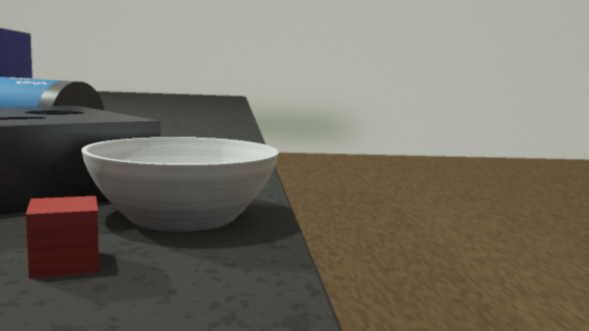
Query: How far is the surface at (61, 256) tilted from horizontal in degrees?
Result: 90 deg
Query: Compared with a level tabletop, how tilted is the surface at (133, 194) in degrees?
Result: 60 deg
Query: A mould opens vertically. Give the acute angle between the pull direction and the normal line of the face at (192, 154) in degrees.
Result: 68 deg
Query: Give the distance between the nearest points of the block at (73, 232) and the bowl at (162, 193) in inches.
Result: 0.7 in
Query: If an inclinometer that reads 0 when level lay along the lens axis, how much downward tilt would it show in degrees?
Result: 10 deg
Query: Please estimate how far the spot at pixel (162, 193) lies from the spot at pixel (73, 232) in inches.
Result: 1.9 in
